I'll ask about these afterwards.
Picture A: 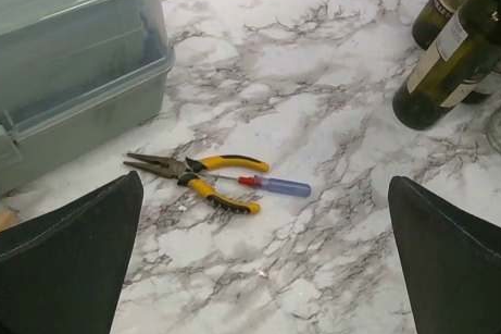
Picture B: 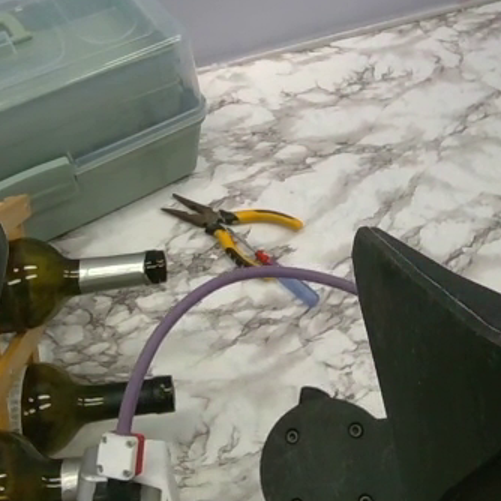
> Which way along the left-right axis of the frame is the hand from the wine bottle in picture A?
left
